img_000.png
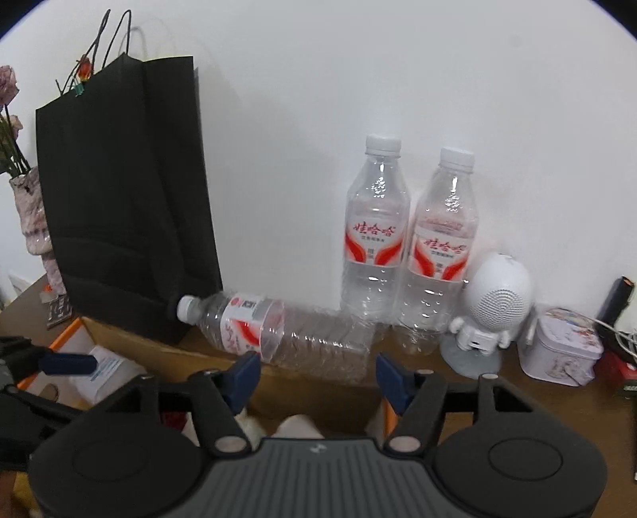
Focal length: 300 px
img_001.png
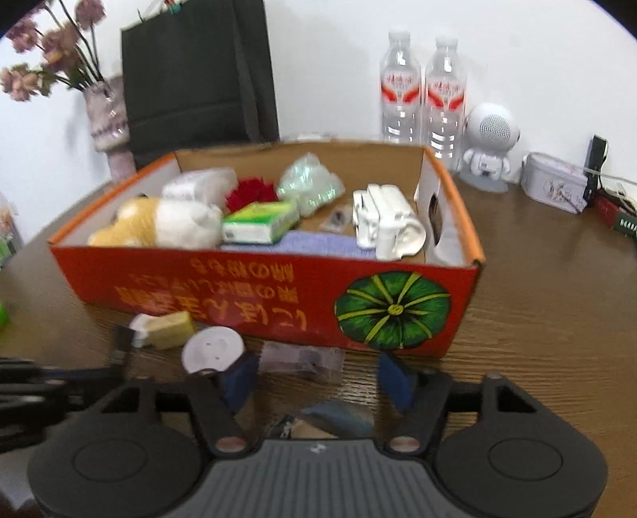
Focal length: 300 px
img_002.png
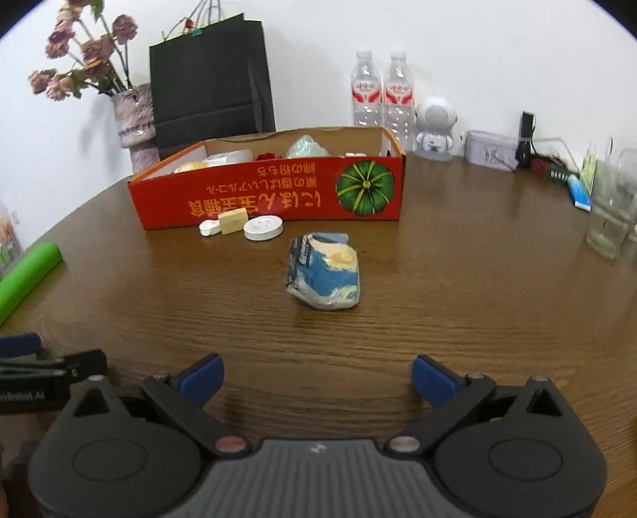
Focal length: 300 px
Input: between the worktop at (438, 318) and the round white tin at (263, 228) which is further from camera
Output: round white tin
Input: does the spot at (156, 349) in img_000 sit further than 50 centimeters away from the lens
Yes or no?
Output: No.
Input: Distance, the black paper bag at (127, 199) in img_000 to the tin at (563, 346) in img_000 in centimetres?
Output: 49.2
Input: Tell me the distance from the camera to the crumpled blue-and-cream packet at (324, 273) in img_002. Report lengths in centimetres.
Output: 20.8
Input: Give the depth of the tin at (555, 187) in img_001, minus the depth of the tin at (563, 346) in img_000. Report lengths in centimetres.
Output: 7.6
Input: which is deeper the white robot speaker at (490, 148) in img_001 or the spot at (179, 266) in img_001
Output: white robot speaker at (490, 148) in img_001
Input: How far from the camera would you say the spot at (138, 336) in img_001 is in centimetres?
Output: 18.2
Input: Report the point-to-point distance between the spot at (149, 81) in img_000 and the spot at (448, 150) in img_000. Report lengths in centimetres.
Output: 29.1
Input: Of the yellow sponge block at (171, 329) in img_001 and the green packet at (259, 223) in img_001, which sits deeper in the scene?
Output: green packet
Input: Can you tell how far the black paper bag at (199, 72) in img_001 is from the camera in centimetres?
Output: 32.2
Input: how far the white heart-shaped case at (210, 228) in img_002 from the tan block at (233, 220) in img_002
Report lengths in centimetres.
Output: 2.9
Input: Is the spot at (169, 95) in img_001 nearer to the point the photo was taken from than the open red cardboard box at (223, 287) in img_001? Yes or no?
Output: No.
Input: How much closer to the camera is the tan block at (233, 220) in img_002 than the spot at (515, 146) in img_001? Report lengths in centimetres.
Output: 7.7
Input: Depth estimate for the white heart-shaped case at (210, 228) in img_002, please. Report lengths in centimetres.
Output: 30.2
